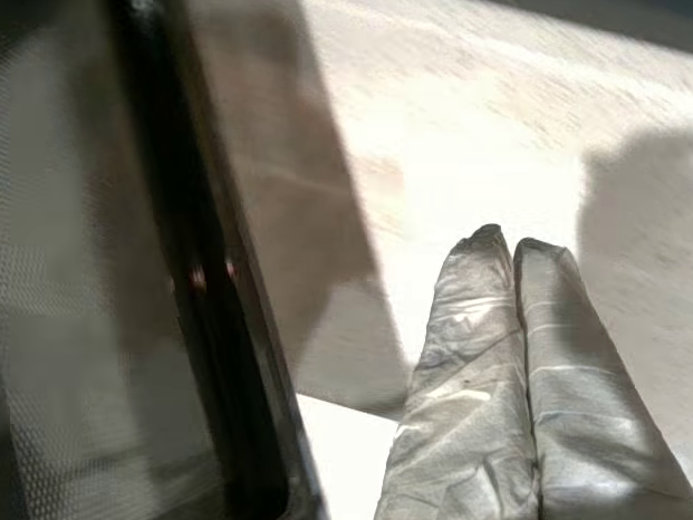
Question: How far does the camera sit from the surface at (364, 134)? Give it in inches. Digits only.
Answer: 16.8

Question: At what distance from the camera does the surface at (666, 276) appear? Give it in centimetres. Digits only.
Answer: 38.1

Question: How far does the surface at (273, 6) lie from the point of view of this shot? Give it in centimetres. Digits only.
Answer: 45.0

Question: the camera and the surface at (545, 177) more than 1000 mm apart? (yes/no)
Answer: No

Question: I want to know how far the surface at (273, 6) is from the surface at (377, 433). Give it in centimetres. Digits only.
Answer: 25.8

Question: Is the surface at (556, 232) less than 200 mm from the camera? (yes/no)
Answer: No

